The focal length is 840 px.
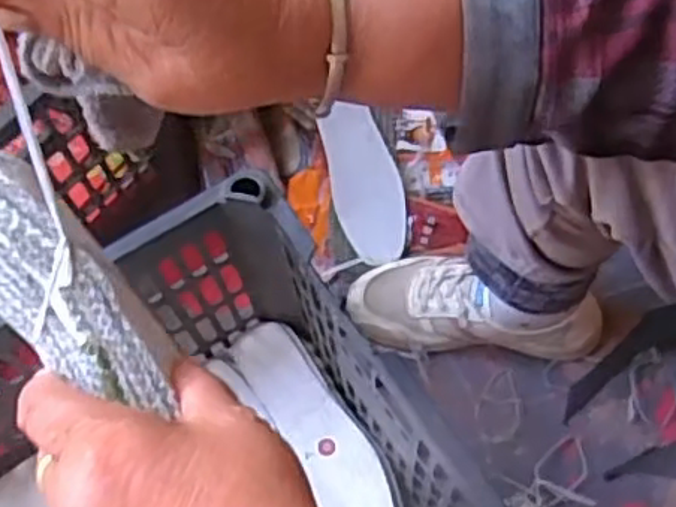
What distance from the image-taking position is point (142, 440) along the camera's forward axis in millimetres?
251

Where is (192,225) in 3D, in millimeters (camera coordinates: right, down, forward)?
(-104, -19, 617)

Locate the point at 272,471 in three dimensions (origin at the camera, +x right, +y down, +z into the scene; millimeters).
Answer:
(-20, 68, 256)

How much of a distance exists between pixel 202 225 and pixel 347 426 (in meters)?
0.247

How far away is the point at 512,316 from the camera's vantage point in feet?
2.466

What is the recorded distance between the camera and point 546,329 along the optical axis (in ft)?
2.517

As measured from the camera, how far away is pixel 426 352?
832mm

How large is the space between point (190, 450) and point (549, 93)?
190mm

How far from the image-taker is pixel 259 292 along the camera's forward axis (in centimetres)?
75.8

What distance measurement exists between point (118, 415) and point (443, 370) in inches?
23.44

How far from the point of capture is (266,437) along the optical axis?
267 millimetres

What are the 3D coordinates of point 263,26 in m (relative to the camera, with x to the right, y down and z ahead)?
(-0.023, -0.072, 0.279)

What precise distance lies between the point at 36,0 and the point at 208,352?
540mm

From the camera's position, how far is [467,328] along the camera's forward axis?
2.557ft

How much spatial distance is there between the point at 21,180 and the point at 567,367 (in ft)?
2.068

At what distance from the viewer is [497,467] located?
77.7cm

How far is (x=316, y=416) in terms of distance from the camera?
0.760 meters

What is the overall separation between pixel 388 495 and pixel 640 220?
1.227 ft
